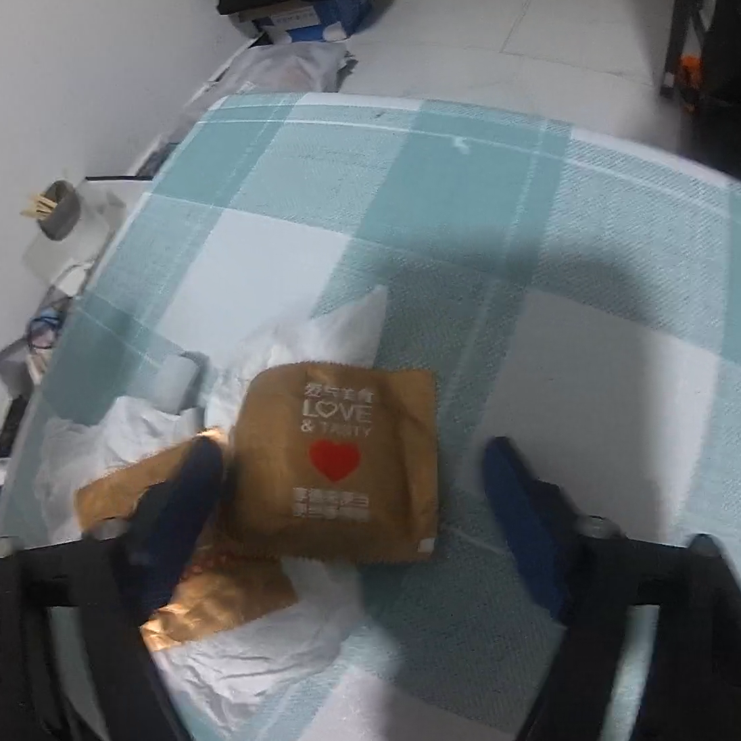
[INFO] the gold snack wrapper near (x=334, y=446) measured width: 59 mm
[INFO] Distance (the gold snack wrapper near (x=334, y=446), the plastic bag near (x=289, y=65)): 923 mm
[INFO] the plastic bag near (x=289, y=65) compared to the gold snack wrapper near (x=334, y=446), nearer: The gold snack wrapper
